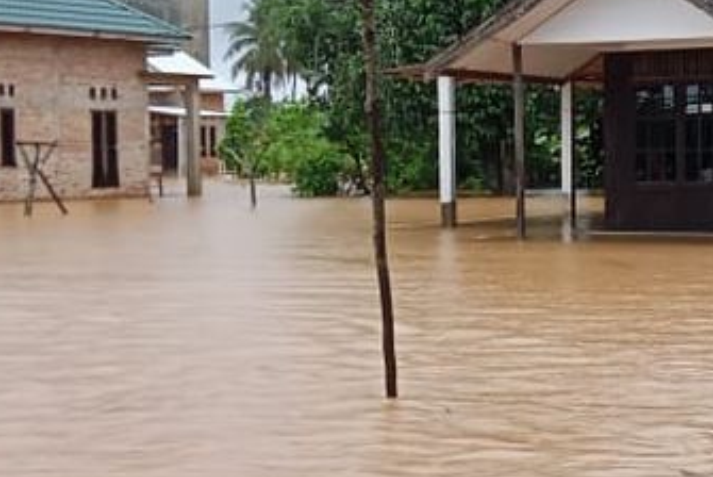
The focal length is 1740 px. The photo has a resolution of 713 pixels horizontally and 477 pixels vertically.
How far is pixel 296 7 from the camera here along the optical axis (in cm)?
3634

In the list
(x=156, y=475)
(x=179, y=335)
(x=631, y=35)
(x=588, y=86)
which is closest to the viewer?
(x=156, y=475)

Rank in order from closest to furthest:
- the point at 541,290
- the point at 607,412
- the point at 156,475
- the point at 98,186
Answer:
the point at 156,475 → the point at 607,412 → the point at 541,290 → the point at 98,186

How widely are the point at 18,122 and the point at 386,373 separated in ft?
94.5

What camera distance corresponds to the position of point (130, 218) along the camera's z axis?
99.7 feet

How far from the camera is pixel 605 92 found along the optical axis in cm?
2350

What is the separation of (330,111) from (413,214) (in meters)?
6.79

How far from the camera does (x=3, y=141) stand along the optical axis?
3652 cm

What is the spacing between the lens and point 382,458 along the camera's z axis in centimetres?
746

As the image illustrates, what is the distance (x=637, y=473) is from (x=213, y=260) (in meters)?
12.6

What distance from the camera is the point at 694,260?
60.0 ft

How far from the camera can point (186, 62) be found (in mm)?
46667

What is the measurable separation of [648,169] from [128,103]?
63.6 ft

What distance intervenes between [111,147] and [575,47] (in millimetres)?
19019

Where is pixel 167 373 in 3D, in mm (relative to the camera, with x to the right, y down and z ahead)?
(-1095, 782, 10024)

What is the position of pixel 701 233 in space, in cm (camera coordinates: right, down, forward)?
(449, -7, 2299)

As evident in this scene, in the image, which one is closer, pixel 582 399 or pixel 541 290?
pixel 582 399

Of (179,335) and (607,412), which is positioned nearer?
(607,412)

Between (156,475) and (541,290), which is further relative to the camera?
(541,290)

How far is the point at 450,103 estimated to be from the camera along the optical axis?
24.0 meters

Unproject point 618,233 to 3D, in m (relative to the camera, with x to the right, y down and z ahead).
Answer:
(3.45, -0.07, 23.24)

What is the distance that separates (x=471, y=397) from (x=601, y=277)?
739 cm

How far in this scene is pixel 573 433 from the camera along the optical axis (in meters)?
8.03
